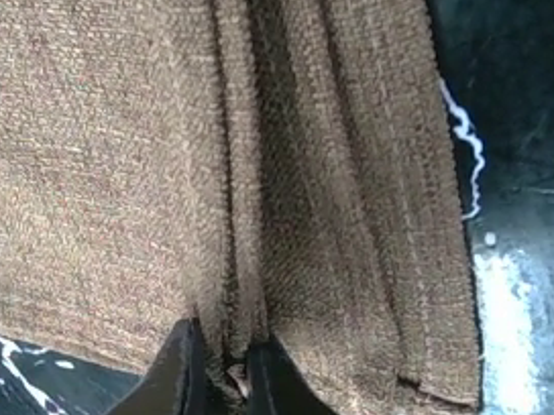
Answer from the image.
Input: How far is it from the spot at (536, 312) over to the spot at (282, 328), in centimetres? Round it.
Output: Roughly 4 centimetres.
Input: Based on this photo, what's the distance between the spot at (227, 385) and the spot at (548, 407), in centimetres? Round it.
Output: Roughly 6 centimetres.
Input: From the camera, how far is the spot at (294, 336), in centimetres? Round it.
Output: Roughly 14 centimetres.
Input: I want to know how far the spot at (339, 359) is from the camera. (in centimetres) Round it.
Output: Roughly 14 centimetres.
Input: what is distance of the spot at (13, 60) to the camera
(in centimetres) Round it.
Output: Roughly 13 centimetres.
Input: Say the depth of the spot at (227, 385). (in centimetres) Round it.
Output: Roughly 14 centimetres.
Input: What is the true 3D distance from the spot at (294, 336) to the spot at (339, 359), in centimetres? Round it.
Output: Roughly 1 centimetre.
